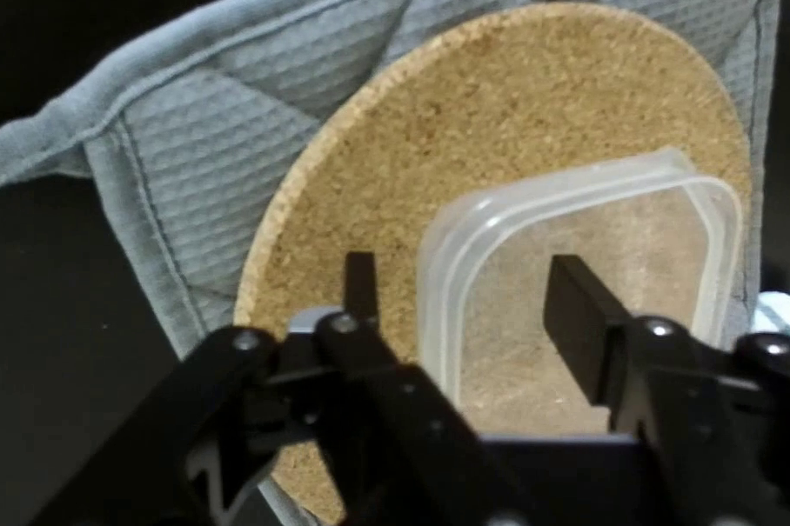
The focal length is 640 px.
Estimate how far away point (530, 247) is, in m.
0.185
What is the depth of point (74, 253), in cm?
15.6
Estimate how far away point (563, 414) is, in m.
0.217
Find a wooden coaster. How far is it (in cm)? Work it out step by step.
Location: (559, 86)
Edges: (240, 284), (708, 66)
Span in the image = √((708 - 240)² + (284 - 66)²) = 516 px
Physical span ≈ 14.8 cm
Depth = focal length × physical span / span in the image = 640 × 14.8 / 516 = 18.4 cm
